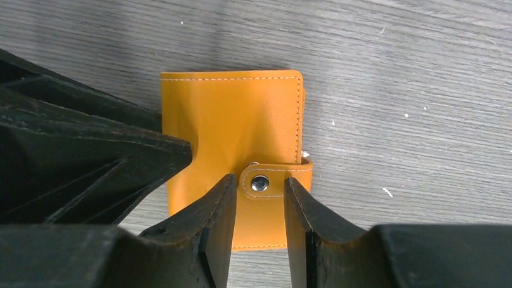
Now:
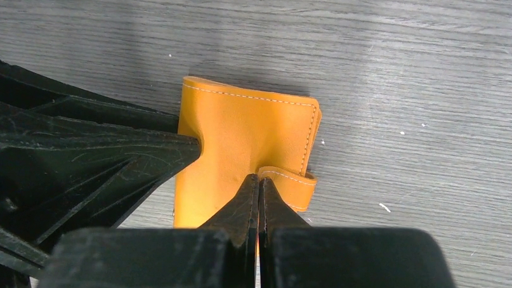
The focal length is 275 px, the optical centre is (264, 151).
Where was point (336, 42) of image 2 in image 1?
[351, 22]
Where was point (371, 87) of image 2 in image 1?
[381, 69]
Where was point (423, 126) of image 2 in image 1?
[425, 109]
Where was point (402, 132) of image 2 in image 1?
[406, 115]
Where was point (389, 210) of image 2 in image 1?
[392, 195]
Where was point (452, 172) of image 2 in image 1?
[447, 156]
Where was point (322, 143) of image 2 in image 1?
[332, 124]
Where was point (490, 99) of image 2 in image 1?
[481, 86]
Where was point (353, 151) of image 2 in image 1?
[361, 133]
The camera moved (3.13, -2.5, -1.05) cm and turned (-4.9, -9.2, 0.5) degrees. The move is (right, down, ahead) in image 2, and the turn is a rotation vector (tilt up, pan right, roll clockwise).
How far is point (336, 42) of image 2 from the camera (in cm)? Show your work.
Match in image 1: (351, 22)
Lens distortion: small
With the camera's turn undone = (351, 22) rotated by (4.9, 9.2, -0.5) degrees = (407, -19)
Shift in x = 407 - 336 = 71 px
Pixels from centre = 407 - 264 = 143 px
Depth = (focal length · move right - pixels from centre · move ahead) / shift = (275 · 3.13 - 143 · (-1.05)) / 71 = (860.75 - (-150.15)) / 71 = 1010.9 / 71 = 14.2 cm
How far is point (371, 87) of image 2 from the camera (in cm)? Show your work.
Match in image 1: (381, 69)
Lens distortion: small
With the camera's turn undone = (381, 69) rotated by (4.9, 9.2, -0.5) degrees = (442, 33)
Shift in x = 442 - 371 = 71 px
Pixels from centre = 442 - 264 = 178 px
Depth = (focal length · move right - pixels from centre · move ahead) / shift = (275 · 3.13 - 178 · (-1.05)) / 71 = (860.75 - (-186.9)) / 71 = 1047.65 / 71 = 14.8 cm
